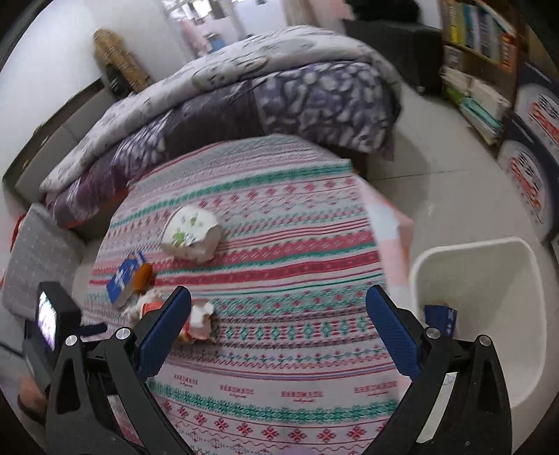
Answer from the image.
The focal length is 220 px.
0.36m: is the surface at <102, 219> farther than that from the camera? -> Yes.
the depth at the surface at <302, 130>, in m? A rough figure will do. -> 0.43m.
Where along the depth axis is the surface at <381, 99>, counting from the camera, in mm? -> 369mm.
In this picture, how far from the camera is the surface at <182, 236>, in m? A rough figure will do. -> 0.27m.
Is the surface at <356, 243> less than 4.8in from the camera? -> No.
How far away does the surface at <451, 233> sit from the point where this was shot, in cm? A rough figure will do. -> 44cm.
